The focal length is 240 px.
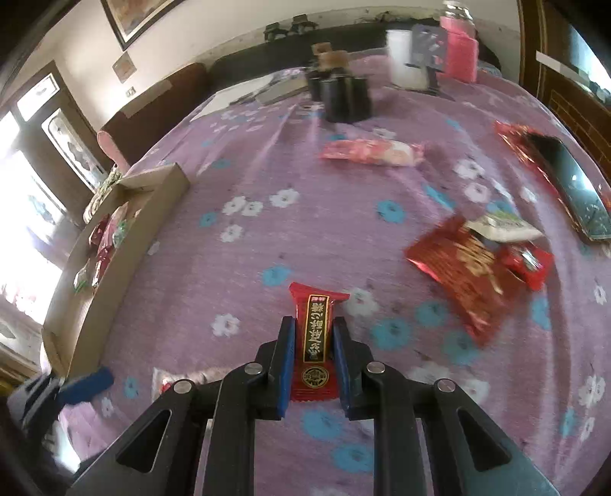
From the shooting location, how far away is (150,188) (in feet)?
0.90

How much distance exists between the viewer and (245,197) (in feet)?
0.68

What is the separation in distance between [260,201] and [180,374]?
15.4 cm

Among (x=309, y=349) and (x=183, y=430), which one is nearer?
(x=183, y=430)

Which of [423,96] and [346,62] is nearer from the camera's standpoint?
[346,62]

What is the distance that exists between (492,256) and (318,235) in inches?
4.49

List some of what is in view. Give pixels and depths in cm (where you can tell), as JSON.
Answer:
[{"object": "pink bottle", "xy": [460, 57]}, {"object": "phone", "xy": [577, 187]}, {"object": "purple floral tablecloth", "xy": [306, 237], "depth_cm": 16.5}]

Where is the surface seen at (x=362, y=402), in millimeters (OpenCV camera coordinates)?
(17, 46, 66)

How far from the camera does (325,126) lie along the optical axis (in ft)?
0.77

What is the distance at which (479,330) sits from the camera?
0.09 m

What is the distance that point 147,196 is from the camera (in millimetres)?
277

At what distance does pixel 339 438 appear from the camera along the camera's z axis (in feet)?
0.31

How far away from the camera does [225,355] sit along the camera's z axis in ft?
0.43

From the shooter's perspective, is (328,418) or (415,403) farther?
(328,418)

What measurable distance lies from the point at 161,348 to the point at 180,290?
50 millimetres

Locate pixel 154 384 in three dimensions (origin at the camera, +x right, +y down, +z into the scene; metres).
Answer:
(-0.116, 0.091, 0.129)

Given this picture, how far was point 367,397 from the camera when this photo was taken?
0.07 meters

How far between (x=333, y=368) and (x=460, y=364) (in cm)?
6.8
